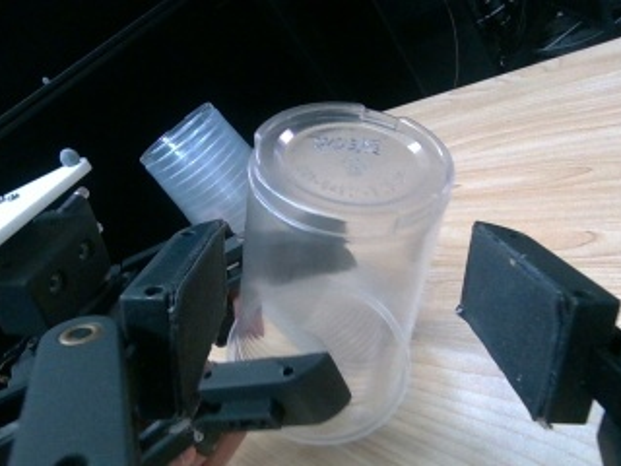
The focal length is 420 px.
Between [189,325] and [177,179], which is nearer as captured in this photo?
[189,325]

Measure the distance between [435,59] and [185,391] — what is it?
1629 millimetres

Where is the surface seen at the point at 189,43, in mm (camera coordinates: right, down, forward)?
(-367, -573, 1266)

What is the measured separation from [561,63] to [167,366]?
0.47 metres

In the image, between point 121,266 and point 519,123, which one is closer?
point 121,266

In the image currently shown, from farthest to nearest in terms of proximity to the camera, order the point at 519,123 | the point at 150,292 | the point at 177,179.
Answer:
the point at 519,123, the point at 177,179, the point at 150,292

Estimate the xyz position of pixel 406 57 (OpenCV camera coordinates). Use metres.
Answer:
(0.343, -0.629, 1.511)

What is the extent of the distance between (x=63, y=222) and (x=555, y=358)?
17.0 cm

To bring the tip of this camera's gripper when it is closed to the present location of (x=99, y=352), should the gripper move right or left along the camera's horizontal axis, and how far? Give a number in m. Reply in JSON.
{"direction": "left", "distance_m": 0.040}

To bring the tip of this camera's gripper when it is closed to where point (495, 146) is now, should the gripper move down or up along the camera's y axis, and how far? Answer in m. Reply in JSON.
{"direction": "up", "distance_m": 0.083}

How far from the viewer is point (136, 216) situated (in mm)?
1188

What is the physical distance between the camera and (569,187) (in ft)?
0.94

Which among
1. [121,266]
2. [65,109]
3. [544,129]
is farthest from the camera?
[65,109]

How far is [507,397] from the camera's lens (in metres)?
0.21

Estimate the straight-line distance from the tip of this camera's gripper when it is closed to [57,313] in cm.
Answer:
11.2

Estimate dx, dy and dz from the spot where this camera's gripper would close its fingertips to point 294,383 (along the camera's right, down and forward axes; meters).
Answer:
(-0.011, 0.034, 0.000)

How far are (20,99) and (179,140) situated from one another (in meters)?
1.13

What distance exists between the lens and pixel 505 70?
1.64 m

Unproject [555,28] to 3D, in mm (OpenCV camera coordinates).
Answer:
(1057, -883, 1819)

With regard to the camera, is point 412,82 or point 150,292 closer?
point 150,292

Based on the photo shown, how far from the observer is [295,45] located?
148.1 cm

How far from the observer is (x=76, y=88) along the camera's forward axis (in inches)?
42.91

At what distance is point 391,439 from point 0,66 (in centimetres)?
127.0

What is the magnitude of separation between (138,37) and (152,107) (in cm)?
19.4

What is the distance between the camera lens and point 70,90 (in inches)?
42.63

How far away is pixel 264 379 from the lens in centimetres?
11.6

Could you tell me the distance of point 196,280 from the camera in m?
0.08
